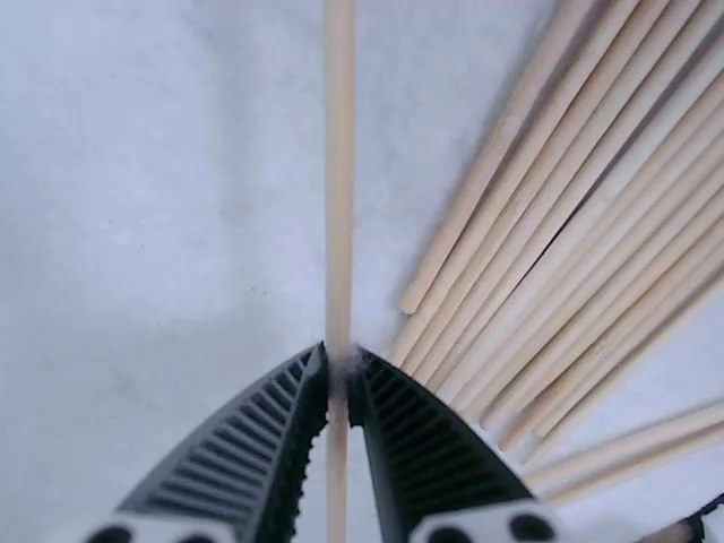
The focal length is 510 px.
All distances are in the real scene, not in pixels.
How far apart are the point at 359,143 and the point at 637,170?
77 millimetres

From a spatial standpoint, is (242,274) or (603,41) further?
(242,274)

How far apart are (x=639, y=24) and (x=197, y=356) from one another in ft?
0.513

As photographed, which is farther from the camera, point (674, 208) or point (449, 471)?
point (674, 208)

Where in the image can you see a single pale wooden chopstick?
[341, 170]

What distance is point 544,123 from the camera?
13.5 cm

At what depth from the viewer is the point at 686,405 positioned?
0.176 metres

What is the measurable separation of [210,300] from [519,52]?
112 millimetres

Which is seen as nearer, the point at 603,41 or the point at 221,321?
the point at 603,41

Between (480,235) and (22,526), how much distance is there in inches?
8.15

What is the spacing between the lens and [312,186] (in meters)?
0.143

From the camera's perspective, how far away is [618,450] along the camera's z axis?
0.184m

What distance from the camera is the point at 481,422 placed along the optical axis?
0.583 ft

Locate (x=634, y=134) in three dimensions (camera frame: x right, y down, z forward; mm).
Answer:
(73, -37, 138)

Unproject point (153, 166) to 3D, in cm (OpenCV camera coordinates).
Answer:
(-5.8, -2.9, 14.2)

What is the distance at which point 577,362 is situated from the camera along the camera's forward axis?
167 millimetres

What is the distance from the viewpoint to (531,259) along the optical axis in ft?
0.498

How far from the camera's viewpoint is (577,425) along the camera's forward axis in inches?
7.02
